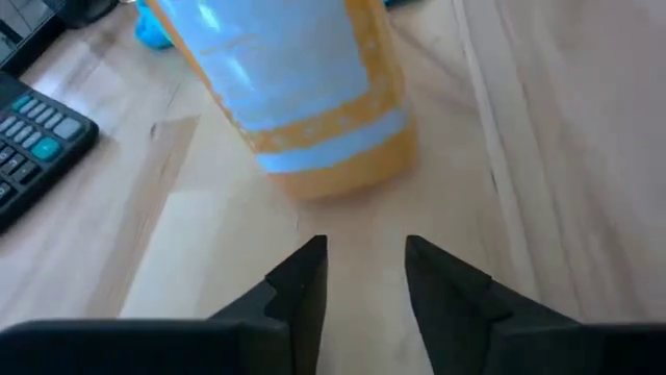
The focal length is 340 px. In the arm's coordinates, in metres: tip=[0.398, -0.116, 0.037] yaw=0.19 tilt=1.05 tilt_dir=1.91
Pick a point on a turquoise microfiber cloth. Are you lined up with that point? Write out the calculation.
Turquoise microfiber cloth: at (151, 34)
Spot straight below the gripper: (384, 293)
Gap right in the picture ≈ -0.207 m
Gap up in the picture ≈ 0.280 m
Picture right, in the arm's axes = (cos(yaw), sin(yaw)) = (cos(0.19), sin(0.19)) = (0.982, 0.189)
Picture up, in the arm's axes = (-sin(yaw), cos(yaw)) = (-0.189, 0.982)
Move = gap right × picture right + gap up × picture up = -0.207 × (0.982, 0.189) + 0.280 × (-0.189, 0.982) = (-0.256, 0.236) m
New position = tip + move = (0.398, -0.116) + (-0.256, 0.236) = (0.142, 0.120) m
Distance to move = √((-0.256)² + 0.236²) = 0.348 m
Lined up (within 0.02 m)? 0.348 ≥ 0.02, so no
